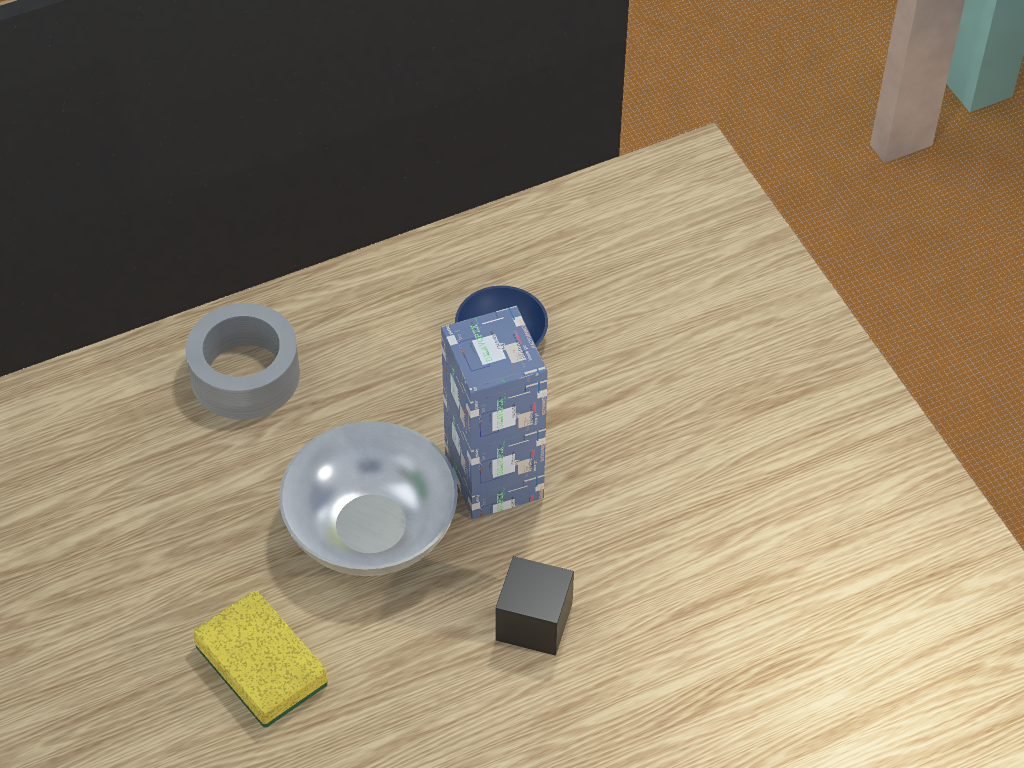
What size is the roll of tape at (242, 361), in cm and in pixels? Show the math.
Physical span: about 11.8 cm
Edges: (235, 304), (250, 418)
Span in pixels = sqrt((250 - 235)^2 + (418 - 304)^2) = 115 px
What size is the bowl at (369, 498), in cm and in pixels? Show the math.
Physical span: about 16.6 cm
Edges: (279, 498), (456, 498)
Span in pixels = 456 - 279 = 177 px
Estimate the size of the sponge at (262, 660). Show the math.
Physical span: about 11.4 cm
Edges: (221, 612), (299, 703)
Span in pixels = sqrt((299 - 221)^2 + (703 - 612)^2) = 120 px
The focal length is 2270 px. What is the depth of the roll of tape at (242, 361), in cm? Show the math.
Distance = focal length * physical span / span in pixels = 2270 * 11.8 / 115 = 232.9 cm
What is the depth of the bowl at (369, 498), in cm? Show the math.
Distance = focal length * physical span / span in pixels = 2270 * 16.6 / 177 = 212.9 cm
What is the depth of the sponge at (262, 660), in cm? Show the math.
Distance = focal length * physical span / span in pixels = 2270 * 11.4 / 120 = 215.7 cm
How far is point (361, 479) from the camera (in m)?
2.196
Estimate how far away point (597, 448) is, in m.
2.229
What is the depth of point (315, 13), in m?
2.416
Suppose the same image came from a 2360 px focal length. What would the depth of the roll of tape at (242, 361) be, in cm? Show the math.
Distance = focal length * physical span / span in pixels = 2360 * 11.8 / 115 = 242.2 cm
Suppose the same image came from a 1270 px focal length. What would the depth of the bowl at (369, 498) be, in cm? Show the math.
Distance = focal length * physical span / span in pixels = 1270 * 16.6 / 177 = 119.1 cm
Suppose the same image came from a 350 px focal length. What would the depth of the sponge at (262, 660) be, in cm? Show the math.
Distance = focal length * physical span / span in pixels = 350 * 11.4 / 120 = 33.2 cm
